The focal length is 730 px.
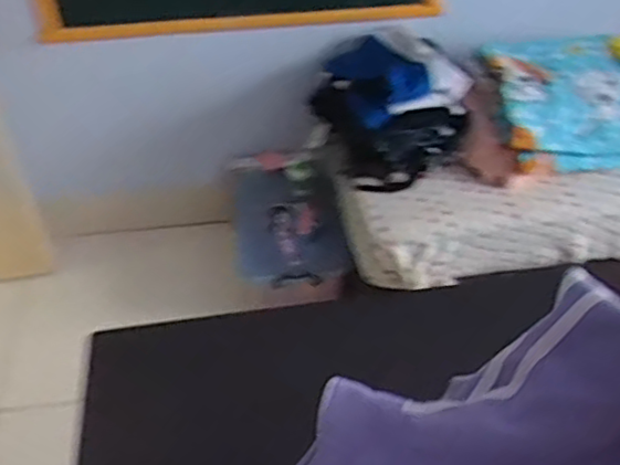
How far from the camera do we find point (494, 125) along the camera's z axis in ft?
5.34

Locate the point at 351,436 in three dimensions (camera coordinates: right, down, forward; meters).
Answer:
(0.030, 0.145, 0.516)

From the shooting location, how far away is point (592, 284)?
446 mm

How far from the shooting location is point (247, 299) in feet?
5.86

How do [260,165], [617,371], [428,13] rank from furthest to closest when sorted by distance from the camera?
[260,165] → [428,13] → [617,371]

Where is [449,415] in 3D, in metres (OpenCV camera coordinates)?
(0.094, 0.123, 0.487)

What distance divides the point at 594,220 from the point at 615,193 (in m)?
0.08

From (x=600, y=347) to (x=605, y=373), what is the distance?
0.055 ft

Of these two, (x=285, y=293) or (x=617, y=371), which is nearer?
(x=617, y=371)

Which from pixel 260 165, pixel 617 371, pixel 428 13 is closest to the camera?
pixel 617 371

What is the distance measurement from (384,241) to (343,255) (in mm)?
202

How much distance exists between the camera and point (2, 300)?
6.691ft

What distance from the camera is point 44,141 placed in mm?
1969

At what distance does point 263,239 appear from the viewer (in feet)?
5.82

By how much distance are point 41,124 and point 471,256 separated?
1.13m

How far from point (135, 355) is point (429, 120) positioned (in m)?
0.89

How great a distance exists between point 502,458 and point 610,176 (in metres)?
1.33

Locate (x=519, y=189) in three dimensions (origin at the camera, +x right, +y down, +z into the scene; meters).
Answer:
(0.467, -0.096, 1.608)

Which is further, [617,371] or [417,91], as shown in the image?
[417,91]

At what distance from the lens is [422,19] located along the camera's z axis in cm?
172.4

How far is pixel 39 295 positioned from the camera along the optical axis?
2.10m

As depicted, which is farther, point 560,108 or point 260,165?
point 260,165

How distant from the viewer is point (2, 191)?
2050mm
